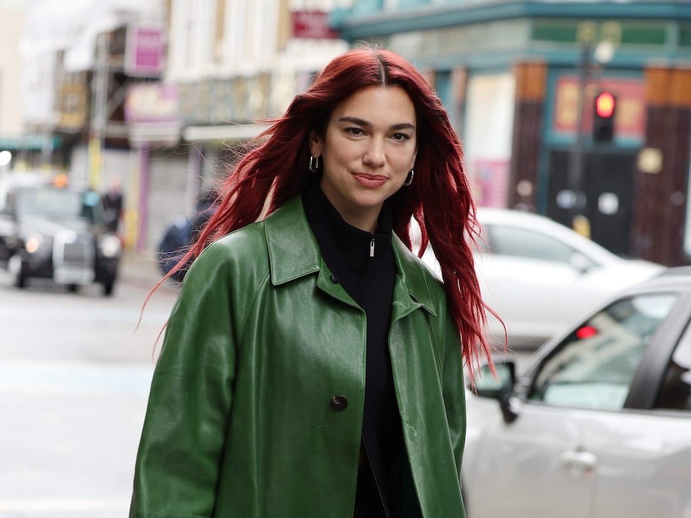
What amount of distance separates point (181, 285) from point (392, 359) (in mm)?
445

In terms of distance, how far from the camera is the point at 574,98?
24.2 meters

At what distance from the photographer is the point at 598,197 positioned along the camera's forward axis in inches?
944

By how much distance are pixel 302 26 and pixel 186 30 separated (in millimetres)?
12090

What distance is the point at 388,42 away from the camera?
2827 cm

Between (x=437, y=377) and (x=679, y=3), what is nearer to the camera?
(x=437, y=377)

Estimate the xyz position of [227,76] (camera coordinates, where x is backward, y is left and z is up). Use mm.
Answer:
(-35909, 2958, 4592)

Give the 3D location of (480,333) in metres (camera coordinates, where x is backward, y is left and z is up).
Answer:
(-3.07, -0.29, -0.16)

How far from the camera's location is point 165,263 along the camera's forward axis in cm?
376

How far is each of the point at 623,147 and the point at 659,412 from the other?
20091mm

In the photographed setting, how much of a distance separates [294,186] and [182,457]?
65 centimetres

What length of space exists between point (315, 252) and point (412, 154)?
1.00 feet

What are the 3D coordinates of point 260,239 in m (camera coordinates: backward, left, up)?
(-2.80, 0.17, 0.04)

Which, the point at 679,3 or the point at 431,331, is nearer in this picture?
the point at 431,331

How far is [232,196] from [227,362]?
517mm

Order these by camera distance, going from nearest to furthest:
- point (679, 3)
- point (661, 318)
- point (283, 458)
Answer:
1. point (283, 458)
2. point (661, 318)
3. point (679, 3)

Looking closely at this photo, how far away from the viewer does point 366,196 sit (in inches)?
111

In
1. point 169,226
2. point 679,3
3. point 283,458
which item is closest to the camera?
point 283,458

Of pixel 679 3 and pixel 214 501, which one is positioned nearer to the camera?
pixel 214 501

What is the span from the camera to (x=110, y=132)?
4627 centimetres

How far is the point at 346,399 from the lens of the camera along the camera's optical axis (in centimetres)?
269

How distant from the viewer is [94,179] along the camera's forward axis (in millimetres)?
44586

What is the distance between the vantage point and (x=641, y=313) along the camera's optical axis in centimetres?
473
